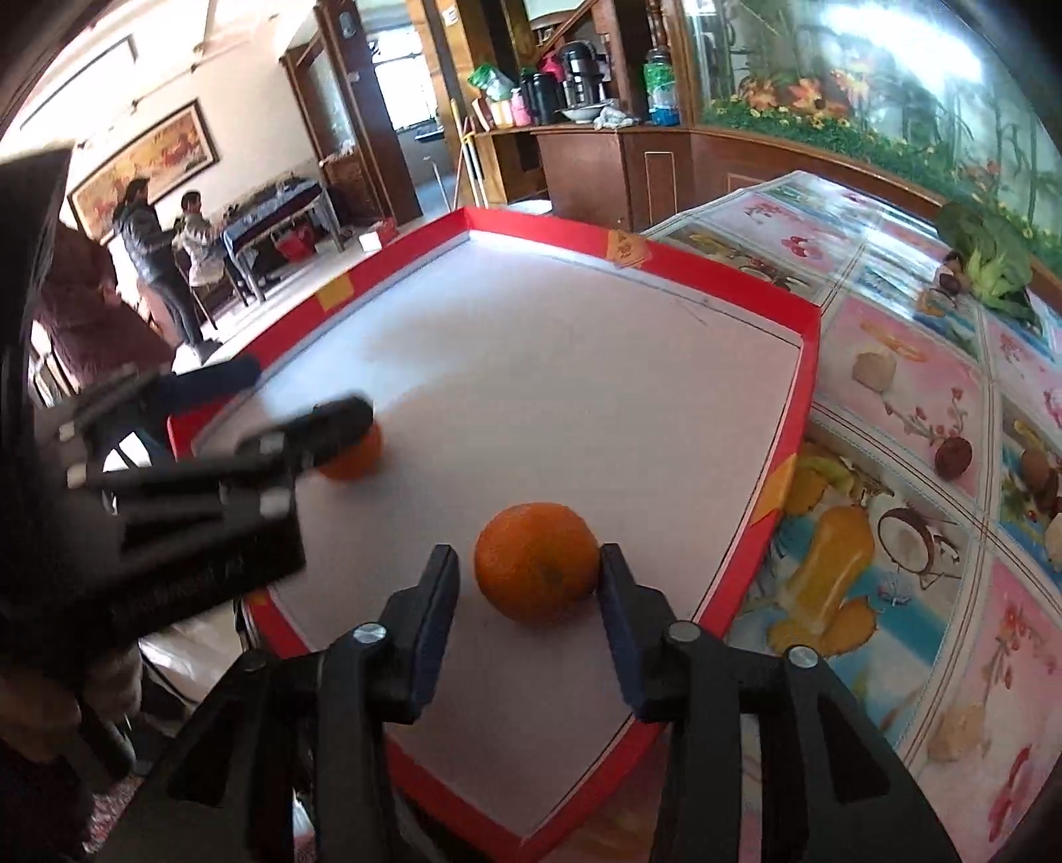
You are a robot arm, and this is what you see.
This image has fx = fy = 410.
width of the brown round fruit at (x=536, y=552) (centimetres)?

3.3

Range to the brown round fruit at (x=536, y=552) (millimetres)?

99

